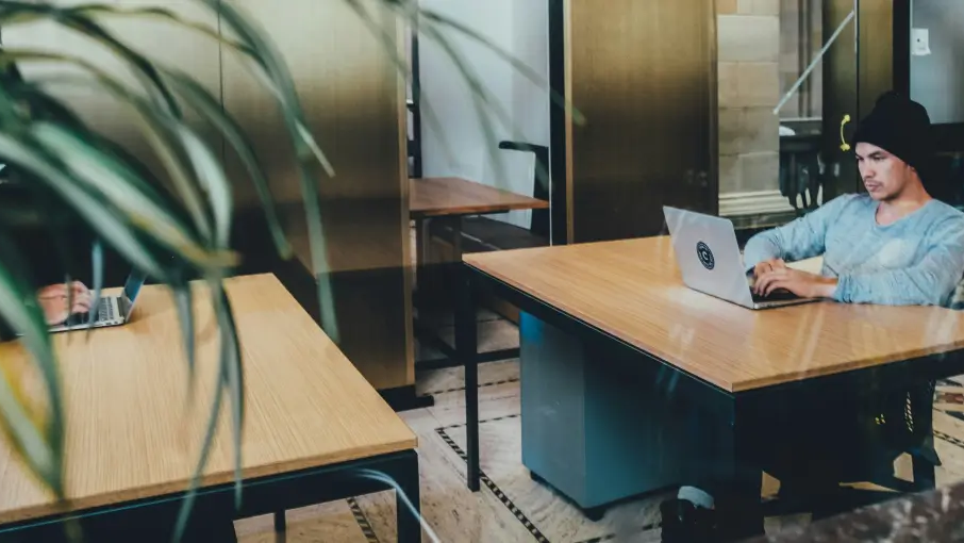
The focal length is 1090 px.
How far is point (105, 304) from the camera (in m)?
1.77
